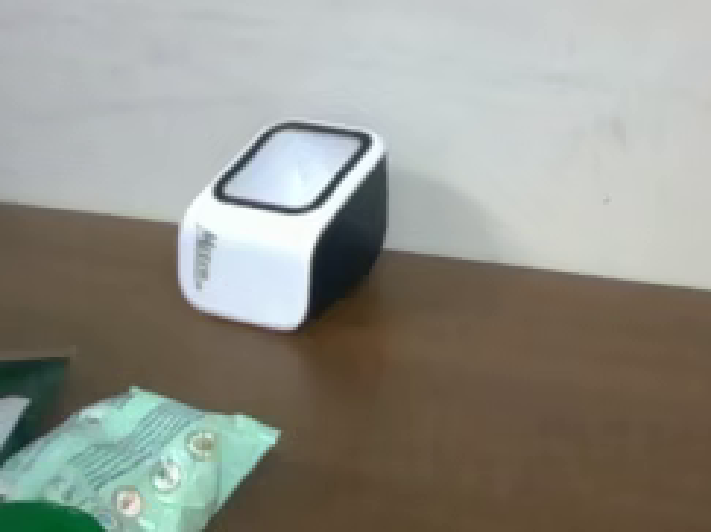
From this photo, how wide is the white barcode scanner at [288, 220]?
[a] 5.5 cm
[b] 8.2 cm
[c] 12.2 cm
[d] 18.2 cm
c

Which is the far one, the packet at [144, 463] or the white barcode scanner at [288, 220]?
[a] the white barcode scanner
[b] the packet
a

Judging from the image, how far is the packet at [144, 463] from the white barcode scanner at [288, 220]?
[a] 21.2 cm
[b] 105.4 cm
[c] 61.7 cm
[d] 36.1 cm
a

